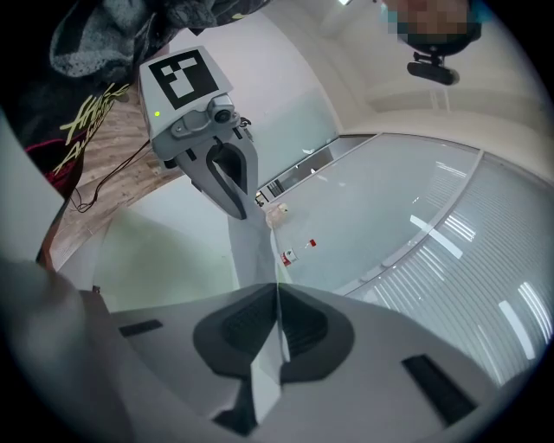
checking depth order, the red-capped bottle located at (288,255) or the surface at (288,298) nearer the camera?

It's the surface at (288,298).

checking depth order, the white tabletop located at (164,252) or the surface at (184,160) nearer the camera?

It's the surface at (184,160).

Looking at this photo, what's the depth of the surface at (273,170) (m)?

Roughly 1.888 m from the viewpoint.

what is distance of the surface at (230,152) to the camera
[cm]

Somewhere near 14.5 cm.

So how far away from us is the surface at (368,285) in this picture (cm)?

40.1 cm or so.

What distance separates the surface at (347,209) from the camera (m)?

Its depth is about 0.709 m.

